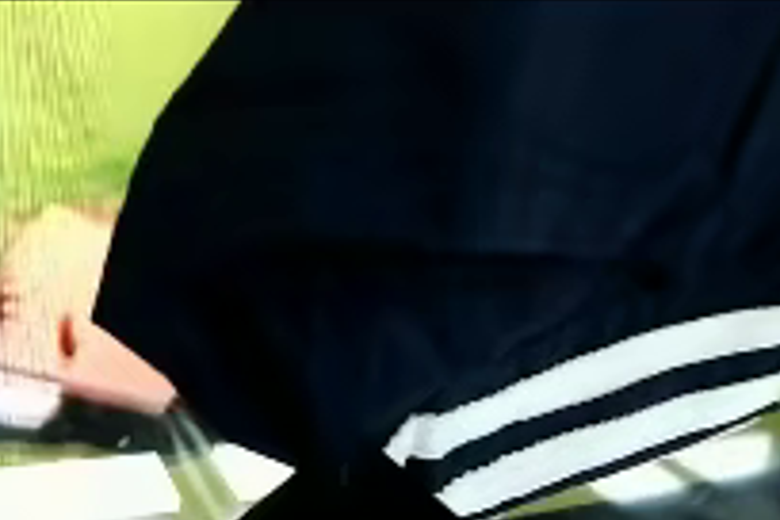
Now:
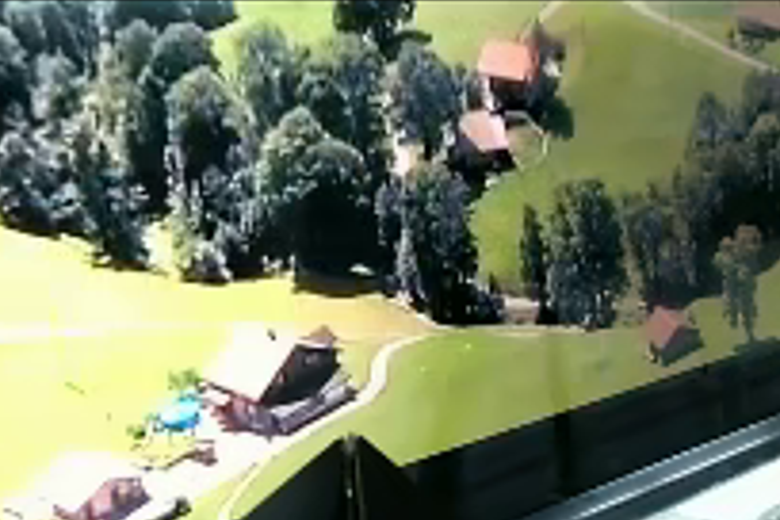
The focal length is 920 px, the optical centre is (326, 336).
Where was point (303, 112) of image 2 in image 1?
out of view
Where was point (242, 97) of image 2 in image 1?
out of view
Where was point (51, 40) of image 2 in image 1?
out of view
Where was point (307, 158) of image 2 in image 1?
out of view
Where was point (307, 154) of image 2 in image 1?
out of view
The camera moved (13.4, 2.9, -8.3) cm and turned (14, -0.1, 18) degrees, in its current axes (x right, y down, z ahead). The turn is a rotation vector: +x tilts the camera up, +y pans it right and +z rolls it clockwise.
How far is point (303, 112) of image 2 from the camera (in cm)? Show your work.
Same point in image 1: out of view, so can't triangulate
Depth by eye ≈ 32.3 cm
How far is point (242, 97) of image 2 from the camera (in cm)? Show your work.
Same point in image 1: out of view, so can't triangulate
Depth by eye ≈ 31.0 cm
